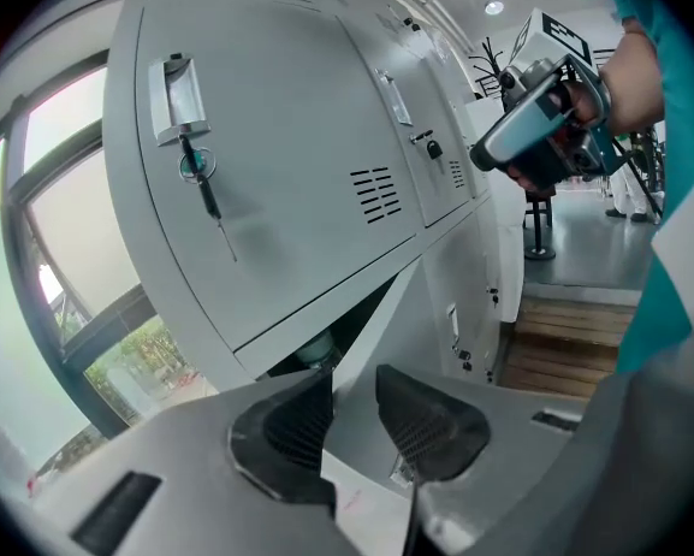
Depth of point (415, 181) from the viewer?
24.7 centimetres.
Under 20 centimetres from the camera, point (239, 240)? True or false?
True.
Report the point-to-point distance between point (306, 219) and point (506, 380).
112.5 centimetres.
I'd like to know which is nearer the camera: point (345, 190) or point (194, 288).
Point (194, 288).
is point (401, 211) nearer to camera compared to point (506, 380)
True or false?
True.
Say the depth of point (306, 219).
15.4 centimetres.
